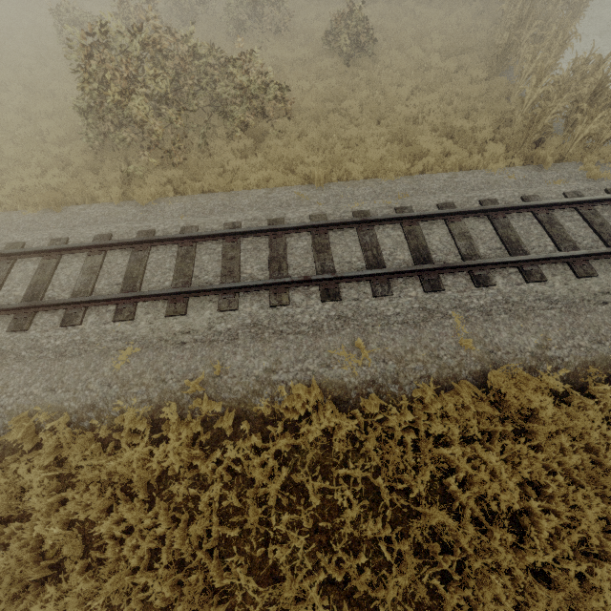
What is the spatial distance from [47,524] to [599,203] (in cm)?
1257

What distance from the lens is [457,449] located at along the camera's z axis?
495cm

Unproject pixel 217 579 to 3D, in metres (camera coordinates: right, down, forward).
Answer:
(-1.22, 3.78, 4.22)

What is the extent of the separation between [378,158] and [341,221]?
3227 millimetres

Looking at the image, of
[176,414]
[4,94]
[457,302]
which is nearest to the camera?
[176,414]

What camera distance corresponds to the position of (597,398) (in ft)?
18.1

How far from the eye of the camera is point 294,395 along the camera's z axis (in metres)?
5.06

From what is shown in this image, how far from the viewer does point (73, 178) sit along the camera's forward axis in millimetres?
9219

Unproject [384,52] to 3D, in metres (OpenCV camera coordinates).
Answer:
(3.28, -10.50, 12.70)

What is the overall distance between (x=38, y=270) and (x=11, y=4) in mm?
24327

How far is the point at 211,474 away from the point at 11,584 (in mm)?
2918

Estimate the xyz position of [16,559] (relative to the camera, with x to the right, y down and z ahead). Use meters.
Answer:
(-4.09, 3.60, 4.33)

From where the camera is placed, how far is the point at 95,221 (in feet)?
25.9

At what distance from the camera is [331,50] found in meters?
12.7

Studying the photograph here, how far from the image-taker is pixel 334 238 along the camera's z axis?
7.02 metres

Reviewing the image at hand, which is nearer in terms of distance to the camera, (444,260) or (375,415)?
(375,415)

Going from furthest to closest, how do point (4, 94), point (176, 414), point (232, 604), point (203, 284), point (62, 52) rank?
point (62, 52) → point (4, 94) → point (203, 284) → point (176, 414) → point (232, 604)

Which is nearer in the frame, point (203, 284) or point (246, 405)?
point (246, 405)

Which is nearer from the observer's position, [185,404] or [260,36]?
[185,404]

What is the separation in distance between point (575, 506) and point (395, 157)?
344 inches

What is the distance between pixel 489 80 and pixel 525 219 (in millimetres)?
8820

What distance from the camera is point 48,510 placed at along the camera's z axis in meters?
4.84

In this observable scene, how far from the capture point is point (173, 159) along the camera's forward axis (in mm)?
9039
